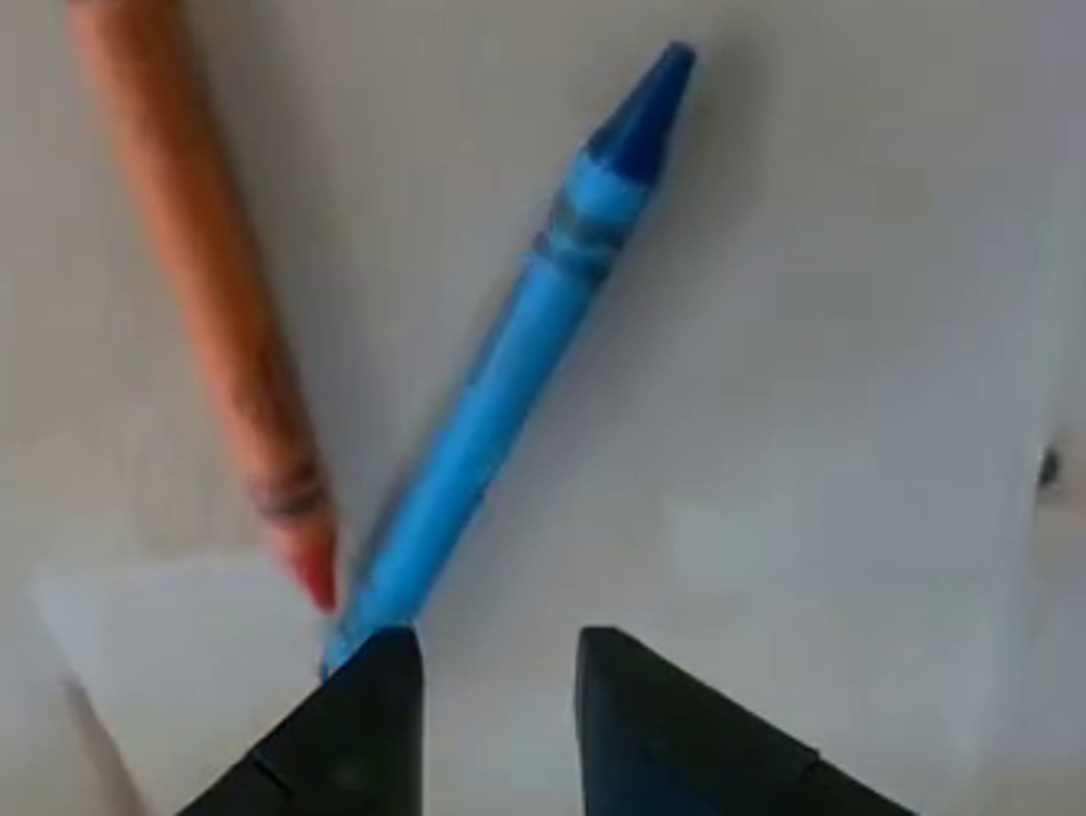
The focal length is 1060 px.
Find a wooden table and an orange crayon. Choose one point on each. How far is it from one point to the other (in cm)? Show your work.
Wooden table: pixel (993, 294), depth ≈ 11.4 cm
Orange crayon: pixel (190, 216), depth ≈ 10.9 cm
Gap across the image ≈ 8.7 cm
Depth gap = 11.4 − 10.9 = 0.5 cm
Total distance = √(gap across the image² + depth gap²) = √(8.7² + 0.5²) = 8.7 cm
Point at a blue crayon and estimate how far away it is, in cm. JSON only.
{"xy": [502, 394], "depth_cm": 12.0}
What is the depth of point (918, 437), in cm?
12.6
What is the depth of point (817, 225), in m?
0.111
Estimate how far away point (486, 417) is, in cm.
12.2
